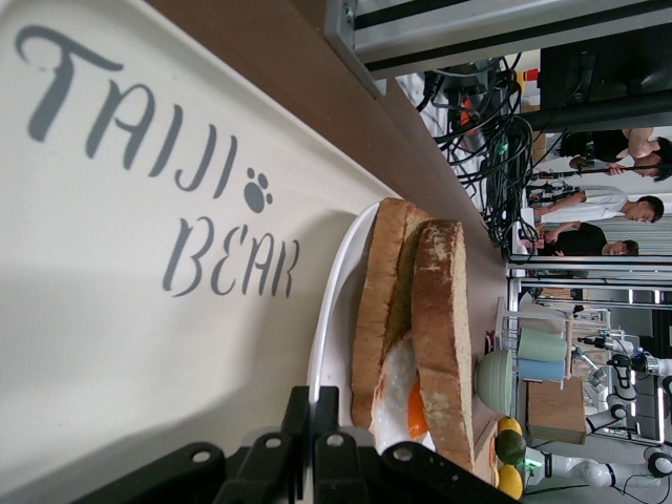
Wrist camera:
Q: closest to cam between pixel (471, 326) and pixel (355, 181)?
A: Pixel (355, 181).
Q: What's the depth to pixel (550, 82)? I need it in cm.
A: 80.3 cm.
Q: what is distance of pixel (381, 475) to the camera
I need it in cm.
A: 10.9 cm.
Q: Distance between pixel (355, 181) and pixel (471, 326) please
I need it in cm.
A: 51.1 cm.
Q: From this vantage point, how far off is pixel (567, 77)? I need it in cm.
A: 78.7 cm.
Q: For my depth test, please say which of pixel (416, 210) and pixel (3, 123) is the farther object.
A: Pixel (416, 210).
